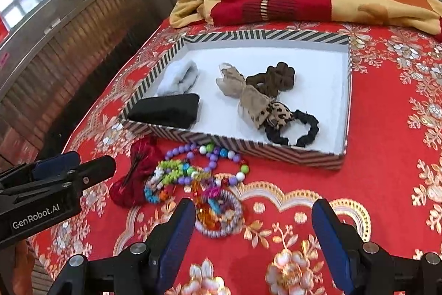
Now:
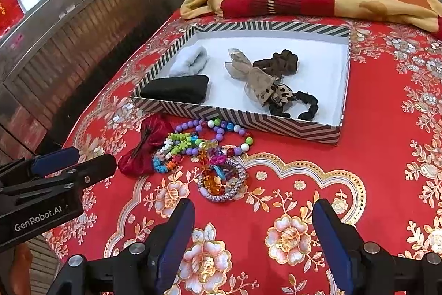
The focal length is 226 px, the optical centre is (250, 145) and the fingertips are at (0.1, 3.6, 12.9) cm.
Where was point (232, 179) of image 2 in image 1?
[228, 212]
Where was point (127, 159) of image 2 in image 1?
[118, 187]
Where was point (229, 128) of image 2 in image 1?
[222, 155]
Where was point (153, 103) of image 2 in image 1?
[142, 126]
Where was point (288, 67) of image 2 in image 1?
[285, 83]
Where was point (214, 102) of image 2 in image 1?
[205, 124]
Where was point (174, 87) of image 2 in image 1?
[163, 108]
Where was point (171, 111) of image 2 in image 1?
[160, 134]
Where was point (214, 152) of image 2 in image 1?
[208, 182]
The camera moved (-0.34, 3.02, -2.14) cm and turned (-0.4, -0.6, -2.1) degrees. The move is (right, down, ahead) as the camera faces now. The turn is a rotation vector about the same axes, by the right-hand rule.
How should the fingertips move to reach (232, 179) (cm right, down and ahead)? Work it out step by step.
Match in image 1: (228, 212)
Lens distortion: too large to triangulate
Depth by eye ≈ 25.8 cm
Right of the camera = (x - centre x) · depth / focal length = (232 - 250) · 25.8 / 226 = -2.1 cm
Down from the camera = (y - centre y) · depth / focal length = (179 - 145) · 25.8 / 226 = 3.9 cm
Offset = (right, down, depth) - fingertips = (-2.1, 3.9, 25.8) - (0.1, 3.6, 12.9) = (-2.2, 0.3, 12.9) cm
Between the fingers? no
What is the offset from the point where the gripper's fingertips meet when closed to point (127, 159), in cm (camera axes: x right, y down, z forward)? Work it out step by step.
Match in image 1: (118, 187)
Lens distortion: too large to triangulate
Depth by eye ≈ 29.6 cm
Right of the camera ≈ -17.9 cm
Down from the camera ≈ 2.0 cm
Offset = (right, down, depth) - fingertips = (-17.9, 2.0, 29.6) - (0.1, 3.6, 12.9) = (-18.0, -1.6, 16.7) cm
Between the fingers? no
